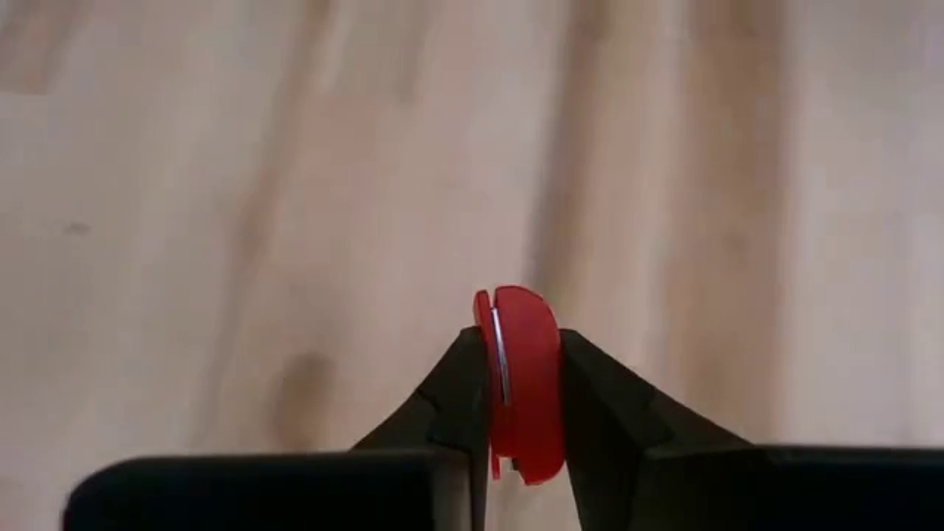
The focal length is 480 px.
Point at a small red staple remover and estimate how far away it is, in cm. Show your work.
Position in the image: (519, 379)
Endpoints: (513, 284), (534, 484)
Size in the image = sqrt((534 - 513)^2 + (484 - 284)^2) = 201 px
True size ≈ 4.2 cm
Depth = focal length * true size / size in the image = 480 * 4.2 / 201 = 10.0 cm
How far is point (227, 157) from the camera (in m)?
0.170
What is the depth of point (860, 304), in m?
0.156
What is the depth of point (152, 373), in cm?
15.3
